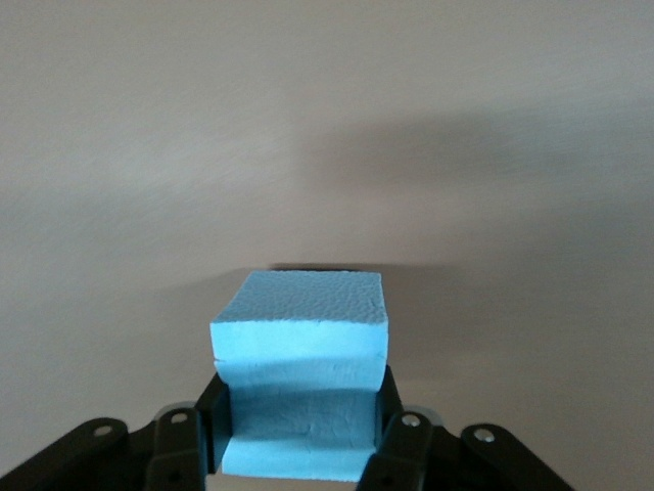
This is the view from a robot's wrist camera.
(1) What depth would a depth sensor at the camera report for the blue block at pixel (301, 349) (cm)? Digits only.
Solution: 12.7
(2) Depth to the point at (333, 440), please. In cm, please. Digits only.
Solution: 13.3
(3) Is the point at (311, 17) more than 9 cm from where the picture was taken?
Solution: yes
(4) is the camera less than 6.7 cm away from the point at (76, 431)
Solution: no
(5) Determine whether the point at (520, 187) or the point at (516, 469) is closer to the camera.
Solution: point at (516, 469)
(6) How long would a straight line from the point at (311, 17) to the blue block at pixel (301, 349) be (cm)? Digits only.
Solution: 14.0
